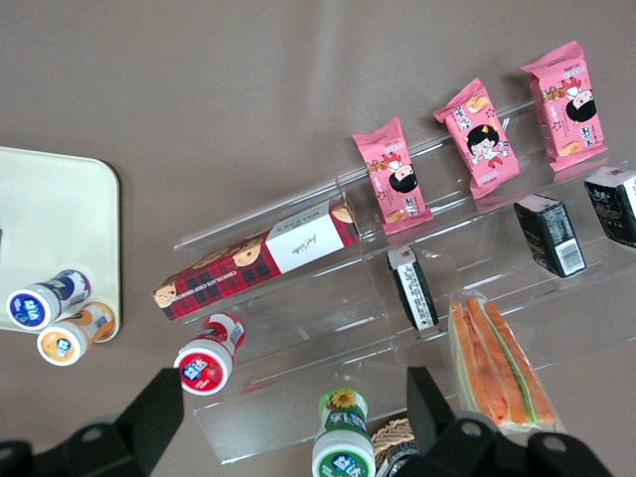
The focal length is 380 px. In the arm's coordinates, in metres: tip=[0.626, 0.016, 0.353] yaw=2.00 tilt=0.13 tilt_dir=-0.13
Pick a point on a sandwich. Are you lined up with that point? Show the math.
Sandwich: pixel (497, 363)
Going straight down, the gripper lands at: (330, 233)
Offset right in the picture ≈ 0.140 m
Offset up in the picture ≈ -0.087 m
Picture right, in the arm's axes = (cos(yaw), sin(yaw)) = (cos(2.00), sin(2.00)) = (-0.416, 0.909)
Picture up, in the arm's axes = (-sin(yaw), cos(yaw)) = (-0.909, -0.416)
Move = offset right × picture right + offset up × picture up = 0.140 × (-0.416, 0.909) + (-0.087) × (-0.909, -0.416) = (0.021, 0.163) m
New position = tip + move = (0.626, 0.016) + (0.021, 0.163) = (0.647, 0.179) m
Length of the move = √(0.021² + 0.163²) = 0.164 m
Lined up (within 0.02 m)? 0.164 ≥ 0.02, so no
